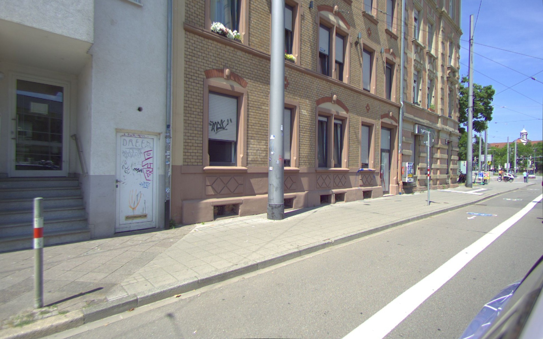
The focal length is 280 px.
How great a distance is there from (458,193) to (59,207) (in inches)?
698

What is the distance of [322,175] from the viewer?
10298 mm

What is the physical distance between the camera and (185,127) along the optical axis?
6.70 meters

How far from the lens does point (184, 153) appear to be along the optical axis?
669cm

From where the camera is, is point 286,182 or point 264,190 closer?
point 264,190

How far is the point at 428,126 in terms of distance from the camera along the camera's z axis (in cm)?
1703

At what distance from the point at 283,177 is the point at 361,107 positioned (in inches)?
250

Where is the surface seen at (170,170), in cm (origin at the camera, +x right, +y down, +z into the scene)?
(-226, 9, 650)

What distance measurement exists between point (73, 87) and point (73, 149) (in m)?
1.45

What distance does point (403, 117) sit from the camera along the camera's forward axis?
14.7 meters

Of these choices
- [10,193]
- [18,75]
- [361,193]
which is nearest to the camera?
[10,193]

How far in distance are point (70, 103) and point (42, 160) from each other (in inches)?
55.9

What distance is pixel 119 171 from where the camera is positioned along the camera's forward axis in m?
5.88

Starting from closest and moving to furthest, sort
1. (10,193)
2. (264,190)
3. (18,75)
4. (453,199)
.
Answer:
(10,193) → (18,75) → (264,190) → (453,199)

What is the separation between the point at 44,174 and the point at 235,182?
4.42m

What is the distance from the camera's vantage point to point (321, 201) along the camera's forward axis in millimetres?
10763

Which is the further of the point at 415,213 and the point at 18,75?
the point at 415,213

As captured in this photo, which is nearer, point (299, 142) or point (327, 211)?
point (327, 211)

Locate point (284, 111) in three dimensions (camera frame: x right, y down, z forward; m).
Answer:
(0.44, -1.42, 7.57)

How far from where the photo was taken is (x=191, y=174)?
6.82 metres

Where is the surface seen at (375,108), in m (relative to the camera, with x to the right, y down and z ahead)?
(4.99, -2.55, 12.97)

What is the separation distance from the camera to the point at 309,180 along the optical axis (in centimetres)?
983

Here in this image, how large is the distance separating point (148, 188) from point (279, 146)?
3.35 metres
